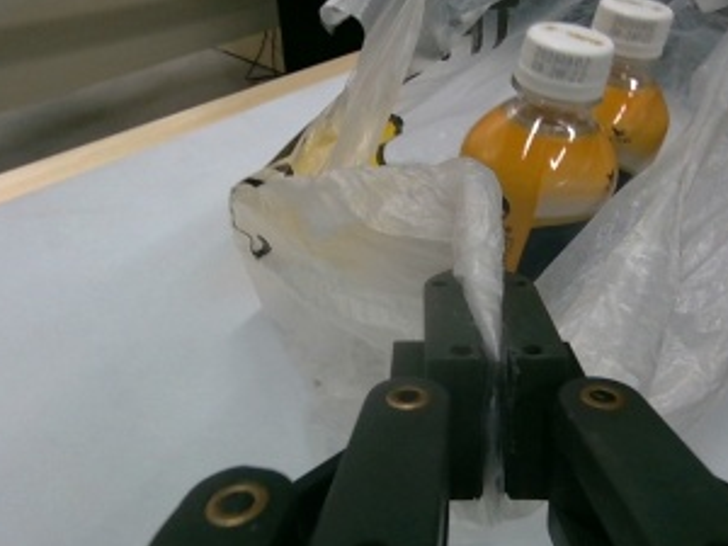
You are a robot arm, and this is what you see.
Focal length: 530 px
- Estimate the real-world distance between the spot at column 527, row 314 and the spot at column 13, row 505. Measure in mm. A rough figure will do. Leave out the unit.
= 230
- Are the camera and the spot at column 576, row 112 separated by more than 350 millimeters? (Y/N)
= N
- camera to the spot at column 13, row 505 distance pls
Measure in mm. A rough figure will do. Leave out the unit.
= 223
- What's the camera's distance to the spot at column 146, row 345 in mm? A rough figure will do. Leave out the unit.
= 284
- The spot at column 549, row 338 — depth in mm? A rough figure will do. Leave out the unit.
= 81
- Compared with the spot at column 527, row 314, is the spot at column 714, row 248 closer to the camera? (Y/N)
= N
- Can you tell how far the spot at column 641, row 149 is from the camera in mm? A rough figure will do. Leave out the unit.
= 210
